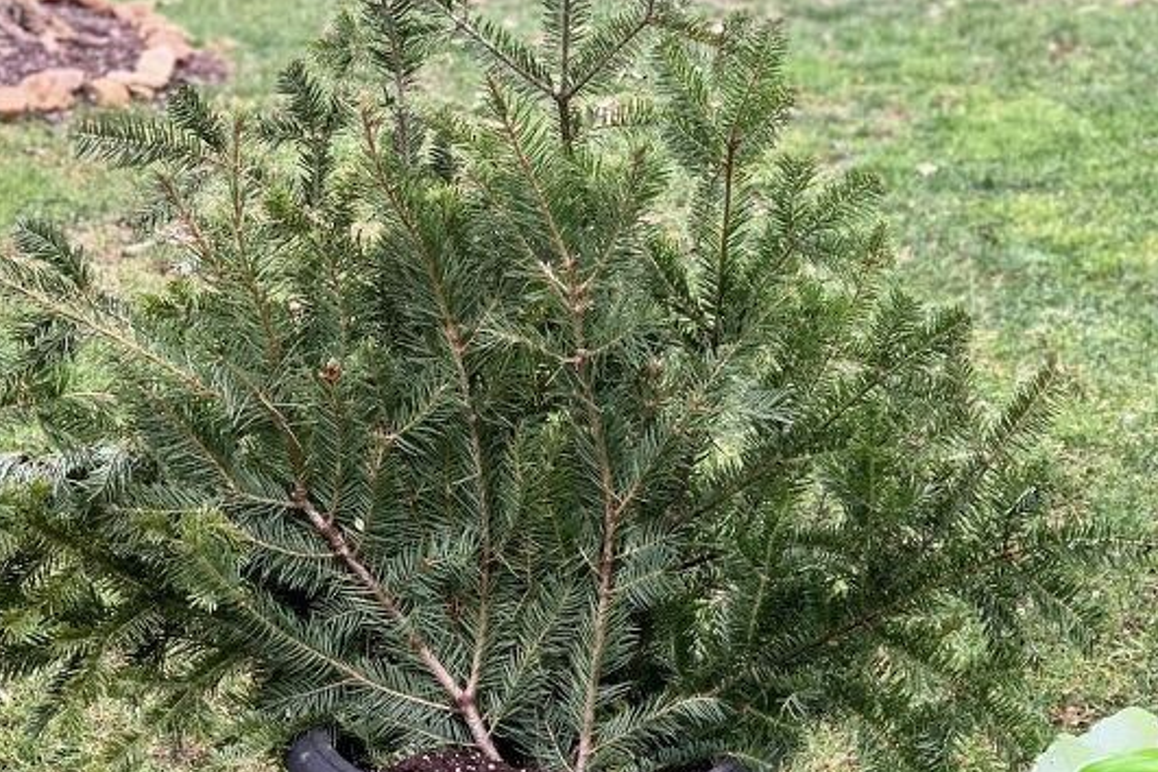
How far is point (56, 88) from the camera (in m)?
8.516
